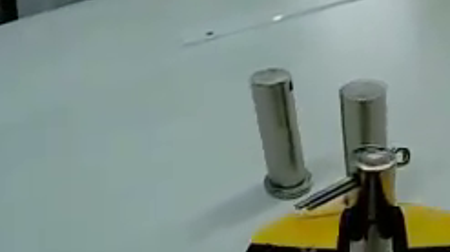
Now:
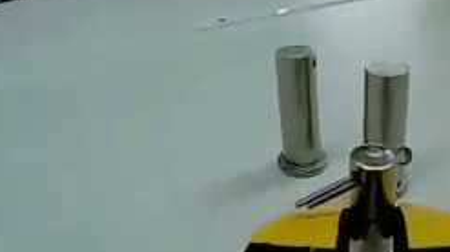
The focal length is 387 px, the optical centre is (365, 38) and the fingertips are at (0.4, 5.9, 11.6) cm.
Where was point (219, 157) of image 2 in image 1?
[206, 181]
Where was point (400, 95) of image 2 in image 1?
[378, 117]
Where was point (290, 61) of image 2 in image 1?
[265, 87]
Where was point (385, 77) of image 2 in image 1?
[362, 101]
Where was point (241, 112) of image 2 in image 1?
[228, 131]
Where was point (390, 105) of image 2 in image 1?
[369, 127]
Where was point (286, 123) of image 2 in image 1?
[269, 147]
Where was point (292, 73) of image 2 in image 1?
[269, 99]
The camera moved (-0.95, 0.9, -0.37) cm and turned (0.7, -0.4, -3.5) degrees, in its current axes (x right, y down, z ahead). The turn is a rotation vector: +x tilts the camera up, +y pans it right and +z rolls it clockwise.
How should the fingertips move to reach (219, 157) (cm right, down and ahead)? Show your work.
In image 1: (206, 181)
Lens distortion: too large to triangulate
Estimated depth ≈ 19.8 cm
Right of the camera ≈ -8.2 cm
Down from the camera ≈ 6.7 cm
From the fingertips = (right, down, depth) - fingertips = (-8.2, 6.7, 19.8) - (0.4, 5.9, 11.6) = (-8.6, 0.8, 8.2) cm
Would closing now pinch that exact spot? no
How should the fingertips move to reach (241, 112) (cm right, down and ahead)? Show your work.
In image 1: (228, 131)
Lens distortion: too large to triangulate
Estimated depth ≈ 25.1 cm
Right of the camera ≈ -8.5 cm
Down from the camera ≈ 5.0 cm
From the fingertips = (right, down, depth) - fingertips = (-8.5, 5.0, 25.1) - (0.4, 5.9, 11.6) = (-8.9, -0.9, 13.5) cm
Would closing now pinch that exact spot? no
